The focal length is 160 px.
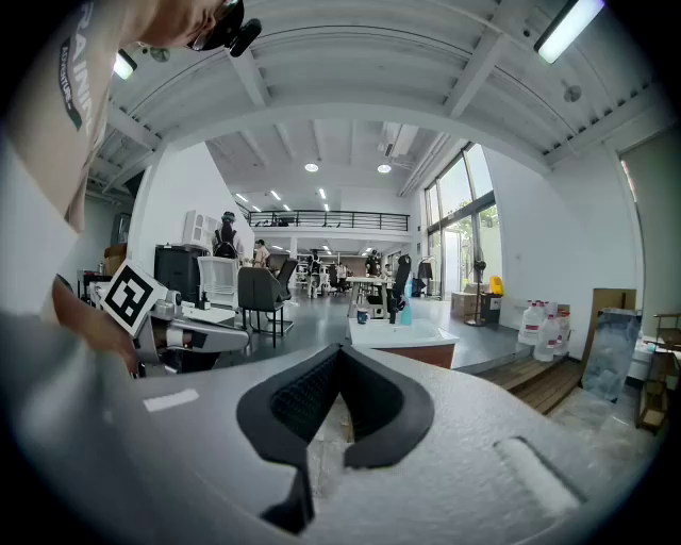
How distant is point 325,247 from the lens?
23.340 ft

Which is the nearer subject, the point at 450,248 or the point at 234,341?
the point at 234,341

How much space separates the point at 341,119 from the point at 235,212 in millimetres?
4553

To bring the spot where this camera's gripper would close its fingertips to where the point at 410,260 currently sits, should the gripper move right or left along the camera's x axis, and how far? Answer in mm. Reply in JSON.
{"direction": "right", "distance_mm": 1002}

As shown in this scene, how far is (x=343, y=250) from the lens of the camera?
7.151m

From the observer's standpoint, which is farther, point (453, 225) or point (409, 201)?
point (409, 201)

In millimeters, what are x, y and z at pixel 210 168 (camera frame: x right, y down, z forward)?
(-2900, -2209, 2619)

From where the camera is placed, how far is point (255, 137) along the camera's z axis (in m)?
4.844

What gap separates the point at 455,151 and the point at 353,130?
3.397 m

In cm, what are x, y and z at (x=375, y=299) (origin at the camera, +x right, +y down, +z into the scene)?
(48.7, 45.0, 230.5)

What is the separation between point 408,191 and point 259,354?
7.498 metres

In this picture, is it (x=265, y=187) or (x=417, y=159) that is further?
(x=265, y=187)

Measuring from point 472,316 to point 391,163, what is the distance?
5.846m

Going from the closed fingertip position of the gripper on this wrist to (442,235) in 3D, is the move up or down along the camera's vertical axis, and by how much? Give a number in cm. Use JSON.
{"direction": "up", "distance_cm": 112.7}

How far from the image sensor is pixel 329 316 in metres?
2.844

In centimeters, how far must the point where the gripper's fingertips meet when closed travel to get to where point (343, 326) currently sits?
237.6

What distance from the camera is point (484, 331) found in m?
1.867

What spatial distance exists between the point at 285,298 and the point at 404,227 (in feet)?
20.471

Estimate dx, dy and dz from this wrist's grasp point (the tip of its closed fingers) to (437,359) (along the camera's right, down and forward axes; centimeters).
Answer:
(53.2, 44.1, 63.1)

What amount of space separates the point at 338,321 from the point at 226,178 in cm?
920.8

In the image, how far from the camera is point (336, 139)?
17.183 ft

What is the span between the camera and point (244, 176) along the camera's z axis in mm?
6879

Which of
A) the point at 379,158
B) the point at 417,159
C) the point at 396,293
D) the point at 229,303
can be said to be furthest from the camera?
the point at 379,158

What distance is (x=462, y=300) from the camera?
277.1 centimetres

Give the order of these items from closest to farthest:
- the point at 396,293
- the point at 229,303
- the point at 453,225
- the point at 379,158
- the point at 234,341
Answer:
the point at 234,341
the point at 229,303
the point at 396,293
the point at 453,225
the point at 379,158

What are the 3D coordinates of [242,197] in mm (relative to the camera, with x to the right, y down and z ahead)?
(-5742, -4117, 7989)

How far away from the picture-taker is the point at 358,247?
704.6 centimetres
